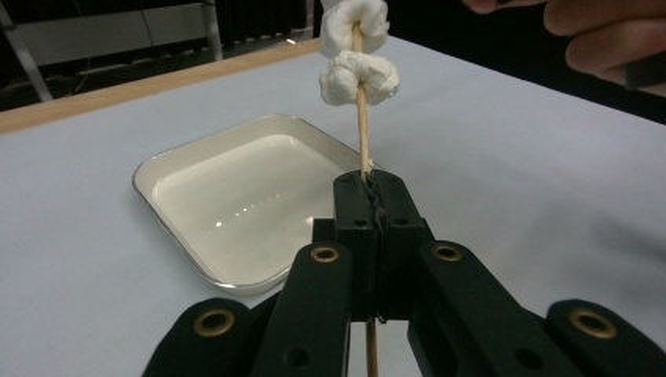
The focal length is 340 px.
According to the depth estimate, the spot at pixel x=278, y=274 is 193 millimetres from the camera.
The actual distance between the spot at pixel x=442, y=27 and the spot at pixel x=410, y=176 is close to 689 millimetres.
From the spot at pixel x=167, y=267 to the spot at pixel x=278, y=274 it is 72 millimetres.
